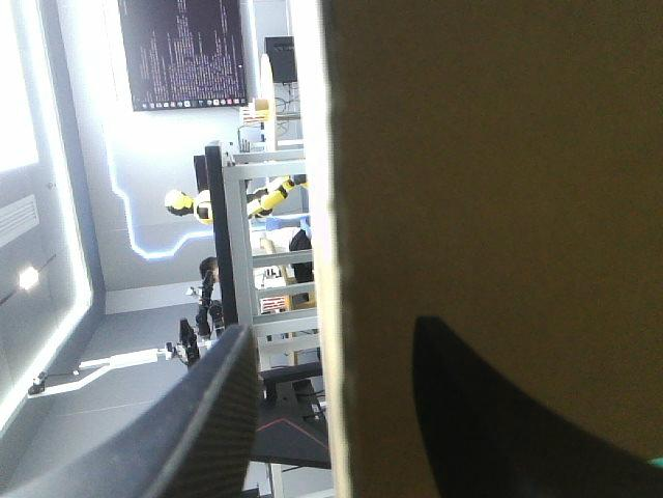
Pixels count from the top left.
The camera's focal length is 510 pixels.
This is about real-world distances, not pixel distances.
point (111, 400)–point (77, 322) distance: 0.949 metres
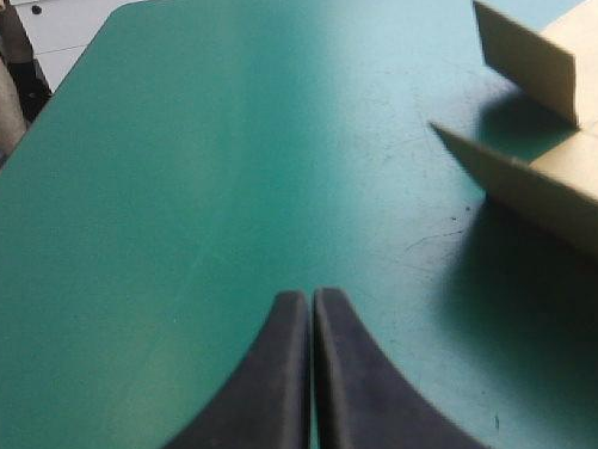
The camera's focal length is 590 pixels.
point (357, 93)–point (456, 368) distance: 0.278 metres
